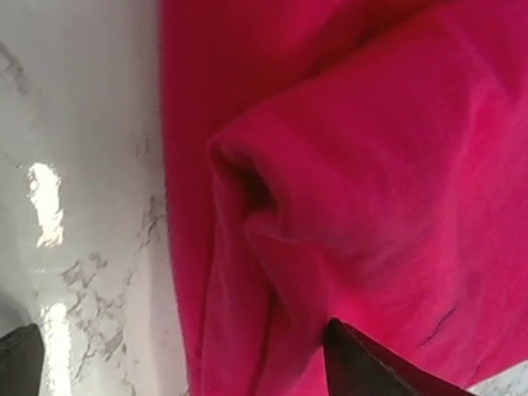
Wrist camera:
the red cloth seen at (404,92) depth along approach from fingertips ... 2.5 cm
sideways offset of the red cloth from fingertips ... 4.8 cm right
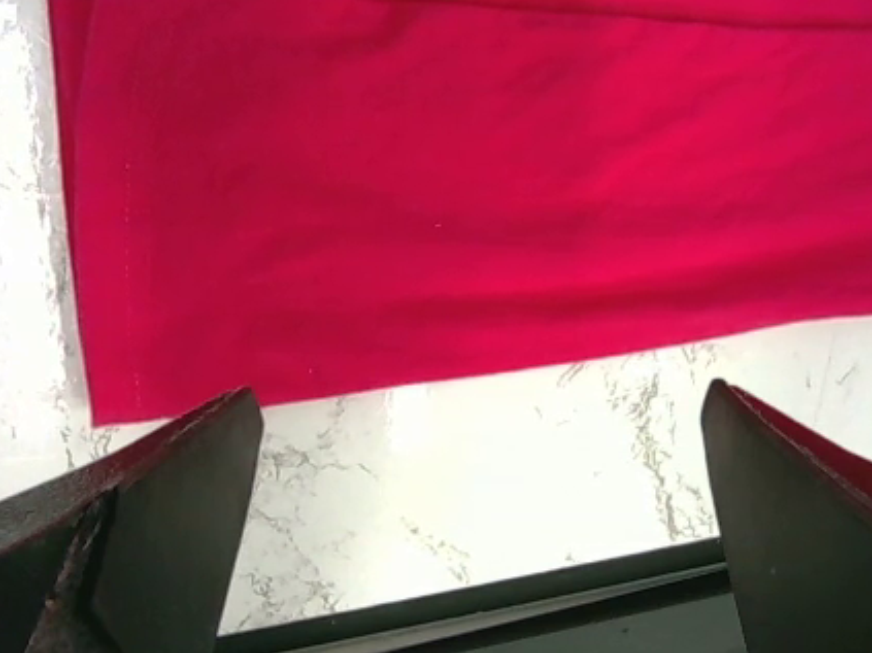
the red cloth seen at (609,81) depth along approach from fingertips ... 15.8 cm
sideways offset of the red cloth from fingertips ... 4.5 cm right
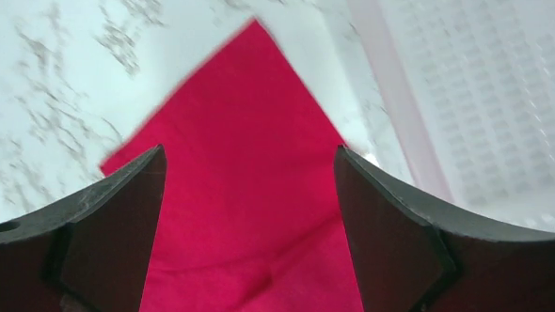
the red cloth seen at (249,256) depth along approach from fingertips ... 2.2 cm
